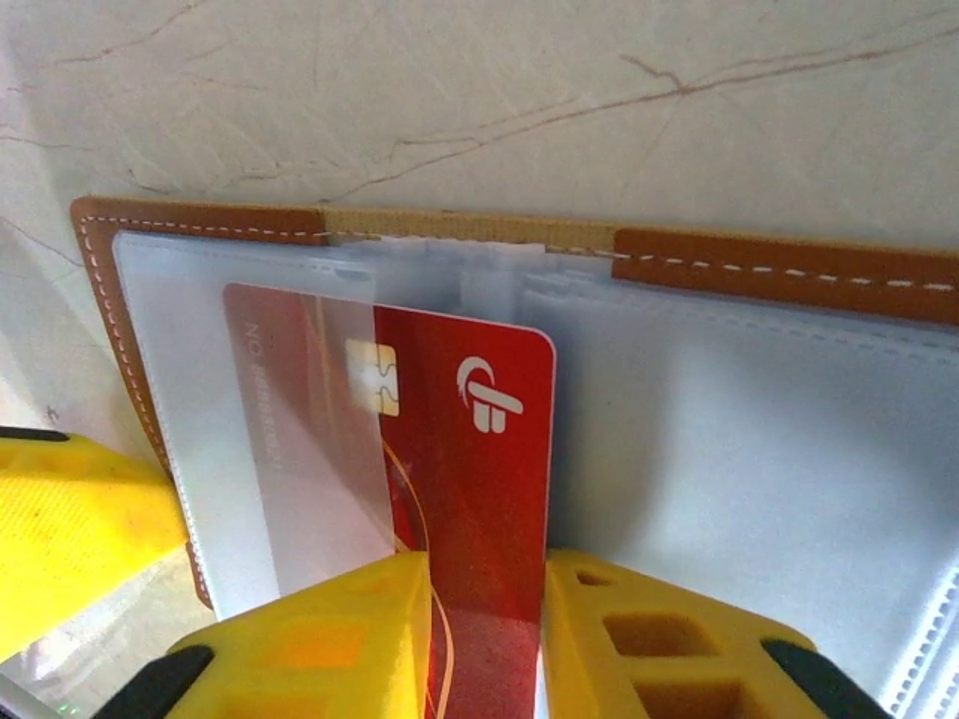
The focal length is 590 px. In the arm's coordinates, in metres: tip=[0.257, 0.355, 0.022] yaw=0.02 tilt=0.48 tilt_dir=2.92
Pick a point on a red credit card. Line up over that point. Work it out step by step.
Red credit card: pixel (466, 450)
Spot straight below the gripper: (482, 583)
Gap right in the image ~ 0.000 m
Gap up in the image ~ 0.026 m
Image right, in the arm's axes = (cos(yaw), sin(yaw)) = (cos(0.02), sin(0.02)) = (1.000, 0.020)
Image up, in the arm's axes = (-sin(yaw), cos(yaw)) = (-0.020, 1.000)
Move = gap right * image right + gap up * image up = 0.000 * (1.000, 0.020) + 0.026 * (-0.020, 1.000) = (-0.001, 0.026) m
Goal = tip + move = (0.257, 0.355) + (-0.001, 0.026) = (0.256, 0.381) m
Length of the move = sqrt((-0.001)**2 + 0.026**2) = 0.026 m
Lined up already (within 0.02 m)? 0.026 >= 0.02, so no
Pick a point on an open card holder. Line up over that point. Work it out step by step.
Open card holder: pixel (779, 258)
Spot straight below the gripper: (482, 583)
Gap right in the image ~ 0.034 m
Gap up in the image ~ 0.053 m
Image right, in the arm's axes = (cos(yaw), sin(yaw)) = (cos(0.02), sin(0.02)) = (1.000, 0.020)
Image up, in the arm's axes = (-sin(yaw), cos(yaw)) = (-0.020, 1.000)
Move = gap right * image right + gap up * image up = 0.034 * (1.000, 0.020) + 0.053 * (-0.020, 1.000) = (0.033, 0.054) m
Goal = tip + move = (0.257, 0.355) + (0.033, 0.054) = (0.290, 0.409) m
Length of the move = sqrt(0.033**2 + 0.054**2) = 0.063 m
Lined up already (within 0.02 m)? 0.063 >= 0.02, so no
